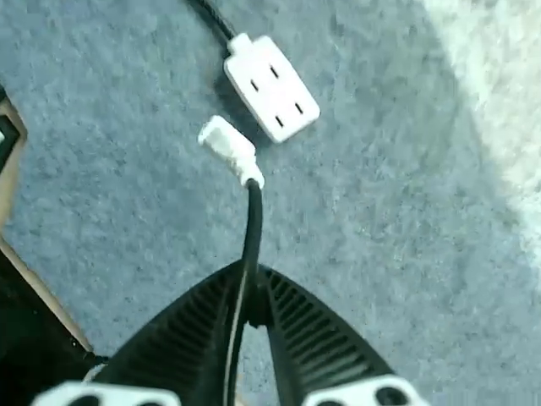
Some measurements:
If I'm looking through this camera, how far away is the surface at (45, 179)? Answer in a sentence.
Relative to the camera, the surface at (45, 179) sits at a depth of 202mm.
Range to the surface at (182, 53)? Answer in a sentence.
The depth of the surface at (182, 53) is 196mm.
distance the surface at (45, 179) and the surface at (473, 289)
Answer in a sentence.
distance from the surface at (45, 179) to the surface at (473, 289) is roughly 253mm
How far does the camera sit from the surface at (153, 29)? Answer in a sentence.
The z-distance from the camera to the surface at (153, 29) is 194mm.
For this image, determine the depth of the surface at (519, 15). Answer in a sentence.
The distance between the camera and the surface at (519, 15) comes out to 205mm.
